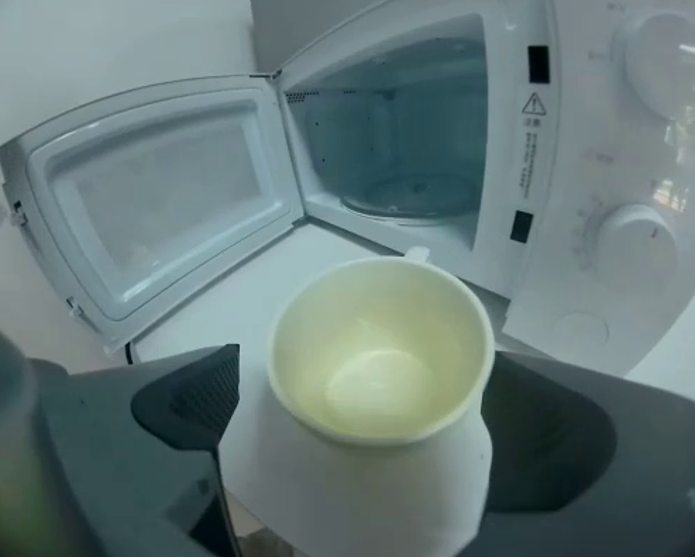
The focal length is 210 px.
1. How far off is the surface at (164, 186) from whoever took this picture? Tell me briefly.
I'd say 19.0 cm.
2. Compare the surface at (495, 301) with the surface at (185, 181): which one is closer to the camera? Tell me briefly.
Should be the surface at (495, 301).
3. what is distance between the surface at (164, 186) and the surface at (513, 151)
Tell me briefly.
33.3 cm or so.
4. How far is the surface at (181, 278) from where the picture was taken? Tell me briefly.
It's 23.3 cm away.
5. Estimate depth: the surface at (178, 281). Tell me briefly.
Looks like 23.1 cm.
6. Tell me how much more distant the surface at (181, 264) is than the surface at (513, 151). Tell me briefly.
The surface at (181, 264) sits 13.4 cm further back.
